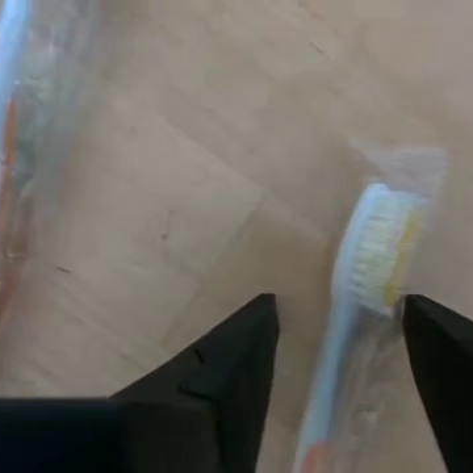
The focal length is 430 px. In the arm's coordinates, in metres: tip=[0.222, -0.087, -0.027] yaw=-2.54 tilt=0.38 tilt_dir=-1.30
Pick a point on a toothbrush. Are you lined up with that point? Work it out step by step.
Toothbrush: at (364, 296)
Where the gripper would land: (337, 311)
Offset right in the image ≈ 0.003 m
Offset up in the image ≈ 0.006 m
Image right, in the arm's axes = (cos(yaw), sin(yaw)) = (cos(-2.54), sin(-2.54)) = (-0.824, -0.566)
Image up, in the arm's axes = (-sin(yaw), cos(yaw)) = (0.566, -0.824)
Move = offset right × image right + offset up × image up = 0.003 × (-0.824, -0.566) + 0.006 × (0.566, -0.824) = (0.001, -0.007) m
Target = tip + move = (0.222, -0.087) + (0.001, -0.007) = (0.223, -0.094) m
Length of the move = √(0.001² + (-0.007)²) = 0.007 m
Lined up (within 0.02 m)? 0.007 < 0.02, so yes
